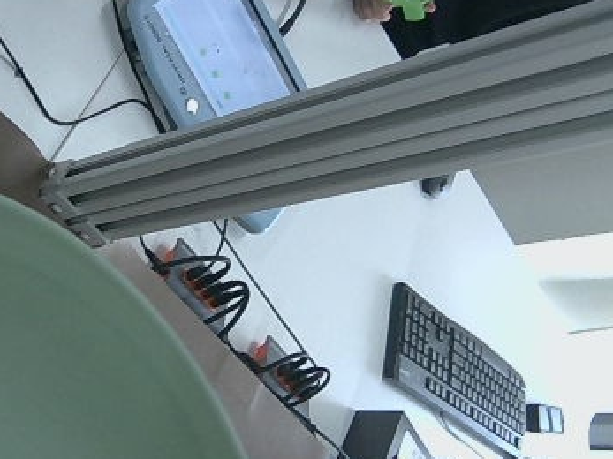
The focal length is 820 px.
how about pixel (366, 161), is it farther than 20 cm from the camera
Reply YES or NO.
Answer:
YES
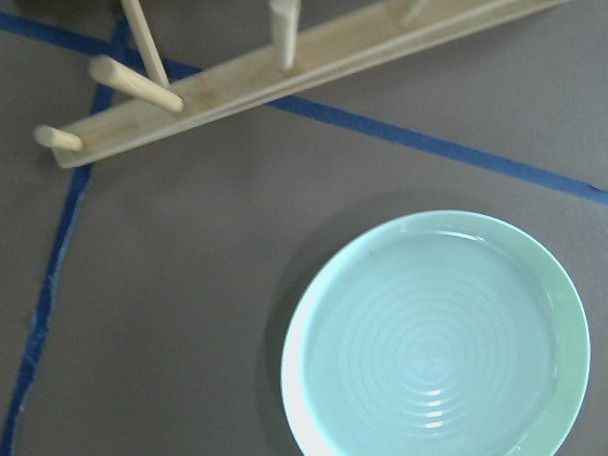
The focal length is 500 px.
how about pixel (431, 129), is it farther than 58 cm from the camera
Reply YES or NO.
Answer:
NO
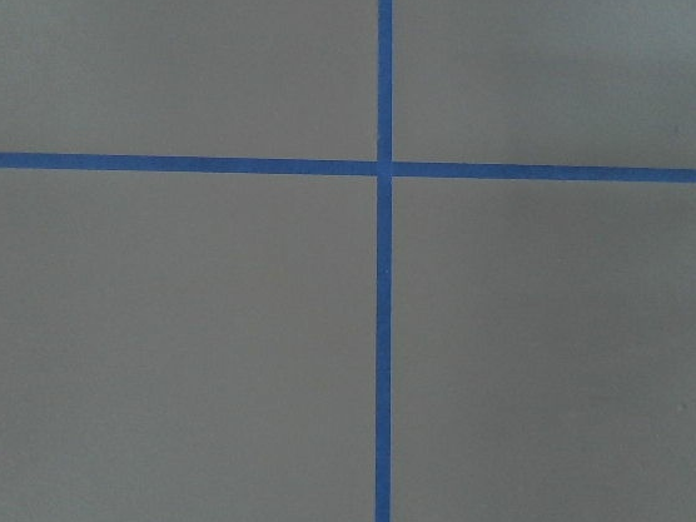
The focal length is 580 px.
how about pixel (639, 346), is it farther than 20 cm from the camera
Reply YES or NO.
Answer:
YES
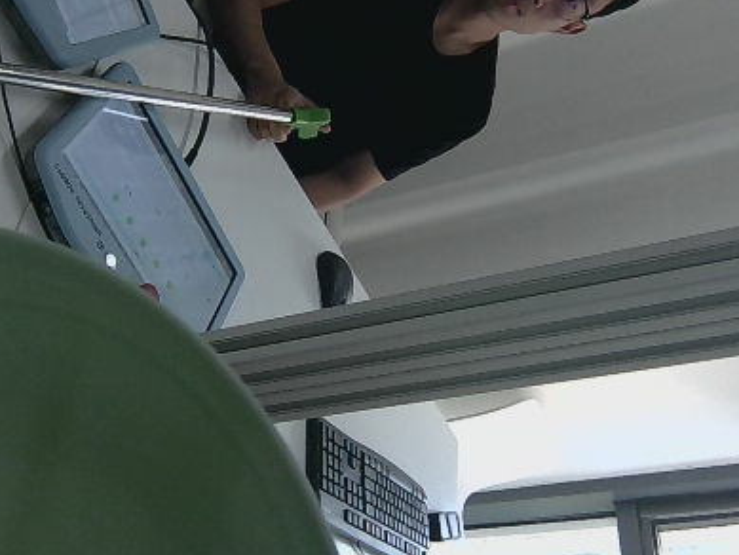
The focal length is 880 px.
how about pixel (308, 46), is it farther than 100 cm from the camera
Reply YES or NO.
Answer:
YES
